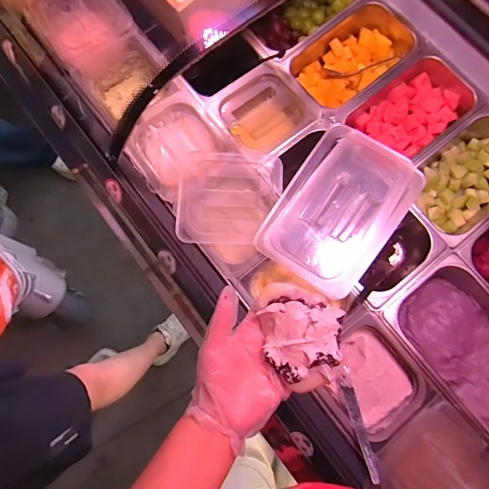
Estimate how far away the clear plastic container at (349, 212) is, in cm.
62.4
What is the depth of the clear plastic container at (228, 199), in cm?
66.7
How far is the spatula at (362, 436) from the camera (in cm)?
59.0
